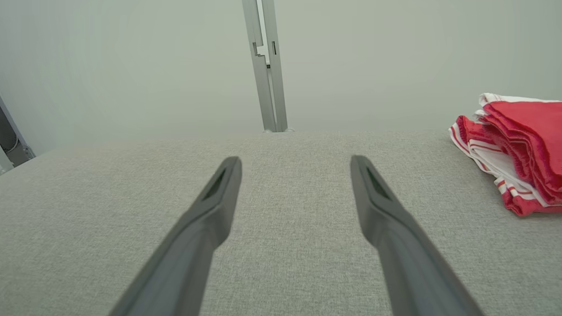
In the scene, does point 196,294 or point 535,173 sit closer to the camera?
point 196,294

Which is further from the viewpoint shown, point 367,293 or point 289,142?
point 289,142

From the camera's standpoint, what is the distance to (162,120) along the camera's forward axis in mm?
916

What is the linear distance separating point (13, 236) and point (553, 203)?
606 mm

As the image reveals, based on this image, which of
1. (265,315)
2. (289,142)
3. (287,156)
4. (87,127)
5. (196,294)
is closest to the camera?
(196,294)

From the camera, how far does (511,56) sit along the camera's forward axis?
2.113ft

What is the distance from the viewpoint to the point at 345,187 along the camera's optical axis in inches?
13.24

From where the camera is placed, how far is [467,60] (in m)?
0.667

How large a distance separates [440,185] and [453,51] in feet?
1.702

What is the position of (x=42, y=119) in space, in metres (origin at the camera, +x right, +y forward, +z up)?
(-0.892, 1.004, 0.143)

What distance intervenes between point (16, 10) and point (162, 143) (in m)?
0.781

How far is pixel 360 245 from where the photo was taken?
0.860ft

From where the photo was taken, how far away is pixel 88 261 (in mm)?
290

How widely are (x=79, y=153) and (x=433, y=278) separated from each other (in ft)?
2.197

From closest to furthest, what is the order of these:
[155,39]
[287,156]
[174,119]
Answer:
1. [287,156]
2. [155,39]
3. [174,119]

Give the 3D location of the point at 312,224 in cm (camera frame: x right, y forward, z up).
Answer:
(3.4, 29.1, -6.9)

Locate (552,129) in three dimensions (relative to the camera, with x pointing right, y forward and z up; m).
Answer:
(0.282, 0.269, 0.029)

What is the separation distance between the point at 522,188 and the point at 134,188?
0.481m

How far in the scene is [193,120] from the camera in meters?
0.898

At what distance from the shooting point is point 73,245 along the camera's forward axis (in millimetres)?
312

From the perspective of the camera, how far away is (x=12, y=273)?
0.291 meters

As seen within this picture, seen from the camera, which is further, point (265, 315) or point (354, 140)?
point (354, 140)

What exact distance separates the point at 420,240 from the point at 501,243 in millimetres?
246
